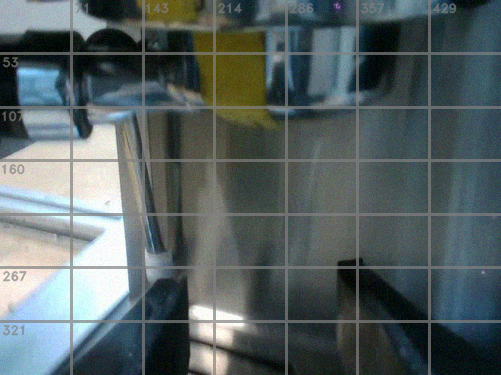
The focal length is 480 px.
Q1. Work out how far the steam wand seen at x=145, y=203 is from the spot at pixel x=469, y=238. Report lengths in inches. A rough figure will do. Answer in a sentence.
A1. That's roughly 5 inches.

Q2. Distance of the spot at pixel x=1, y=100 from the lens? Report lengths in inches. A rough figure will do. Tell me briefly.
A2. Somewhere near 4 inches.

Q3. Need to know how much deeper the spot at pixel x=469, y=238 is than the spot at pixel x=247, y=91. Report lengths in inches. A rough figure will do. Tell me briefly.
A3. Around 3 inches, I think.

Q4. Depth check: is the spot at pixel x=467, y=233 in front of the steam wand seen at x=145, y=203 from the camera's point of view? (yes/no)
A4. yes

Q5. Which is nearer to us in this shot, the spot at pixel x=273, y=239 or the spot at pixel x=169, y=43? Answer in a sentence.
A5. Pretty sure it's the spot at pixel x=169, y=43.

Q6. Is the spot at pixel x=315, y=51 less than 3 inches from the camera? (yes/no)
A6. no

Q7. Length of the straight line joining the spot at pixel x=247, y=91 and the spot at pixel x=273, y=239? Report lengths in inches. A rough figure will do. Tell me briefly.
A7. approx 4 inches

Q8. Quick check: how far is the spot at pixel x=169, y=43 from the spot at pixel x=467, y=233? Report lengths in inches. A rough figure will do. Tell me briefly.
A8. Roughly 5 inches.

